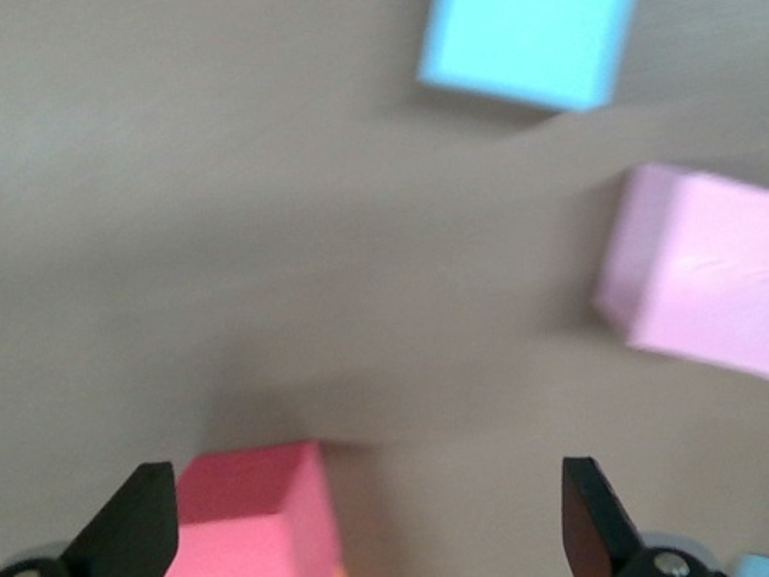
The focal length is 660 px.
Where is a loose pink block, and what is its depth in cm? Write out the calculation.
Position in the image: (729, 269)
Edge pixels: (707, 362), (750, 185)
Size in the image = √((750 − 707)² + (362 − 185)²) = 182 px
True size ≈ 6.4 cm
Depth = focal length × true size ÷ size in the image = 660 × 6.4 ÷ 182 = 23.2 cm
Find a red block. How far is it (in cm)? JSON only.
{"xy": [249, 542], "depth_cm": 25.1}
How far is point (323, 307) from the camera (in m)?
0.30
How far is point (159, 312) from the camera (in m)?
0.30
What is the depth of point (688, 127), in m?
0.27
